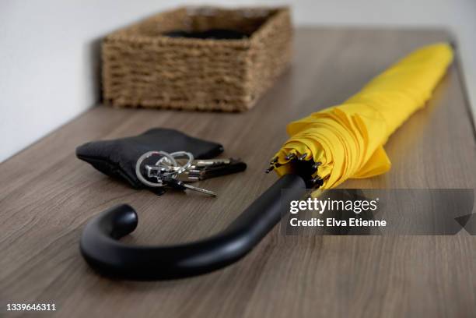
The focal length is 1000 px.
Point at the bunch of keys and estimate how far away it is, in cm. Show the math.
Pixel: (183, 170)
Endpoints: (135, 170), (245, 168)
Size in pixels = sqrt((245 - 135)**2 + (170 - 168)**2) = 110 px
Actual size ~ 8.7 cm
Depth = focal length * actual size / size in pixels = 1000 * 8.7 / 110 = 79.1 cm
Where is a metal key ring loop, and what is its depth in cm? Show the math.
Pixel: (146, 157)
Endpoints: (139, 179), (166, 152)
Size in pixels = sqrt((166 - 139)**2 + (179 - 152)**2) = 38 px
Actual size ~ 3.0 cm
Depth = focal length * actual size / size in pixels = 1000 * 3.0 / 38 = 78.9 cm
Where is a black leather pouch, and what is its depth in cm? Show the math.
Pixel: (138, 145)
Endpoints: (78, 157), (221, 145)
Size in pixels = sqrt((221 - 78)**2 + (157 - 145)**2) = 144 px
Actual size ~ 11.5 cm
Depth = focal length * actual size / size in pixels = 1000 * 11.5 / 144 = 79.9 cm
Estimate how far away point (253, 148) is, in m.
0.888
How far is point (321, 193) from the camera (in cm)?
77.1
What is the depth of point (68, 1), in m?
0.956
